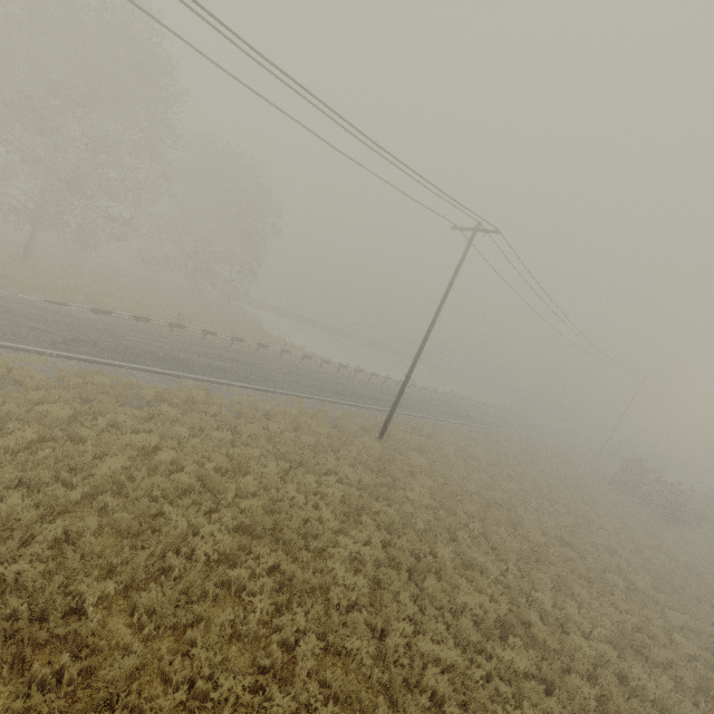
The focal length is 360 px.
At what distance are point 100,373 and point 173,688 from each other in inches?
439

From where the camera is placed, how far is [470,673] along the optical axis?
24.5 ft

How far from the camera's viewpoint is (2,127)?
67.9ft

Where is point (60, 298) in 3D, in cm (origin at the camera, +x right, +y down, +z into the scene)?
(-1713, -339, 2064)

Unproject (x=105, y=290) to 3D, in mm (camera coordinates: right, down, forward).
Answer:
(-18080, -4770, 25656)

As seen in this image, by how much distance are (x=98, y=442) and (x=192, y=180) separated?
33.5 meters

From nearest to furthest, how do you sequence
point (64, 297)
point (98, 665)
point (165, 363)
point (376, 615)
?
point (98, 665), point (376, 615), point (165, 363), point (64, 297)

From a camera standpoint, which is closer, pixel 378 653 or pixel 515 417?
pixel 378 653

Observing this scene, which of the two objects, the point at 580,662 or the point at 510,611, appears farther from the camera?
the point at 510,611

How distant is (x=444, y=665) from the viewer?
746 cm

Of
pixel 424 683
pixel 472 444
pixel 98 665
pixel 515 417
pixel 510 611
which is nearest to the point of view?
pixel 98 665

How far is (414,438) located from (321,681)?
53.1ft

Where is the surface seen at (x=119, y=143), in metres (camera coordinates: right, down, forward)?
(-16.80, -15.14, 25.30)

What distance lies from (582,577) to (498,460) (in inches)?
464

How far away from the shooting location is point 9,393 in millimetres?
10516

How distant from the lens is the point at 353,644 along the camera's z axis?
6.80 meters

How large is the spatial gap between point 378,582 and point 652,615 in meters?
11.1

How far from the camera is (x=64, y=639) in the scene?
5.40 metres

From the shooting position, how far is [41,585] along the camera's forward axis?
18.3ft
